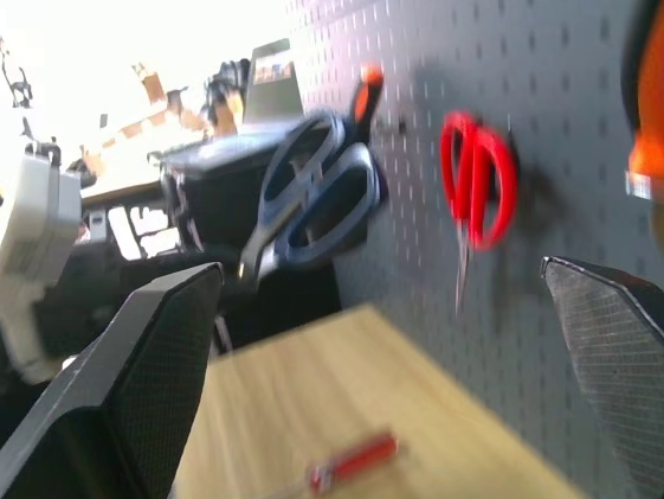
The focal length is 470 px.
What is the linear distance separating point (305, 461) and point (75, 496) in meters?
0.393

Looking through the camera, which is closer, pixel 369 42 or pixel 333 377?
pixel 369 42

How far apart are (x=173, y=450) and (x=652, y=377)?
7.6 centimetres

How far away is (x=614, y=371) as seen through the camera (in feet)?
0.260

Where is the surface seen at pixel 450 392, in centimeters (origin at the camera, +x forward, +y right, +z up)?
(45.8, 11.6, -14.0)

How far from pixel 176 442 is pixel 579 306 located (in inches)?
3.11

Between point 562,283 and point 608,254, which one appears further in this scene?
point 608,254

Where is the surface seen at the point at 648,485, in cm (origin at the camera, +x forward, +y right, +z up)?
(7.1, 4.9, -3.6)

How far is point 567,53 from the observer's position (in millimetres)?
231

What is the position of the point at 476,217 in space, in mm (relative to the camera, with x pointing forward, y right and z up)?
(298, 93, 21)

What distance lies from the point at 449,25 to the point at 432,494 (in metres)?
0.344

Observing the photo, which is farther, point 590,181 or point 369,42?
point 369,42

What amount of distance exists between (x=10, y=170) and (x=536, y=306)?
30.7 cm

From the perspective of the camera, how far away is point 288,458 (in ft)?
1.409

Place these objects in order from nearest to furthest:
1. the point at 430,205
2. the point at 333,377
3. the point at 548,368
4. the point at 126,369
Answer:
the point at 126,369, the point at 548,368, the point at 430,205, the point at 333,377

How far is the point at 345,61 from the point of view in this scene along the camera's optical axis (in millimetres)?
490

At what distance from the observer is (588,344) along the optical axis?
3.45 inches

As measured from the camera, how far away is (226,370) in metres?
0.596

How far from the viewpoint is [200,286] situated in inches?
3.66

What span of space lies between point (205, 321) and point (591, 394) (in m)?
0.076

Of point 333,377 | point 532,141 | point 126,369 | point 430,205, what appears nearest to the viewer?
point 126,369

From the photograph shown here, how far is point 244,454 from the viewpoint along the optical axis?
1.478ft

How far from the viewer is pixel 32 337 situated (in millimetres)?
216
